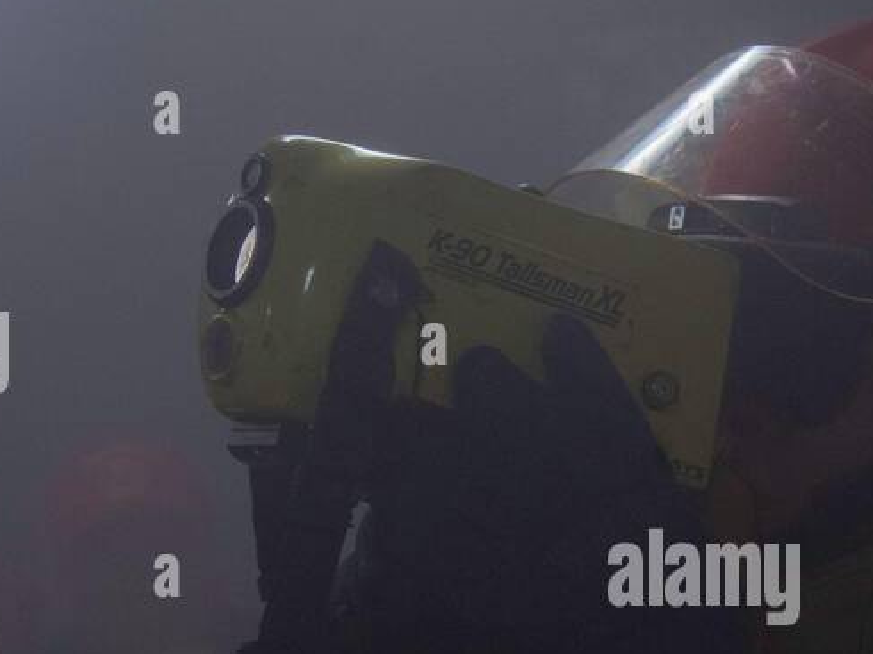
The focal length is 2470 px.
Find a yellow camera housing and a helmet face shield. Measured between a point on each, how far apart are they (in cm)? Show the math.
Yellow camera housing: pixel (462, 282), depth ≈ 115.2 cm
Helmet face shield: pixel (832, 186), depth ≈ 130.5 cm
Gap in the image plane ≈ 19.6 cm
Depth gap = 130.5 - 115.2 = 15.3 cm
Distance = √(gap in the image plane² + depth gap²) = √(19.6² + 15.3²) = 24.9 cm
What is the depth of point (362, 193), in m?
1.146
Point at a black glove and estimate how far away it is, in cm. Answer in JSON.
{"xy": [521, 585], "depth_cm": 115.4}
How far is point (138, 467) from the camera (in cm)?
186.4
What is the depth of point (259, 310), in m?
1.152
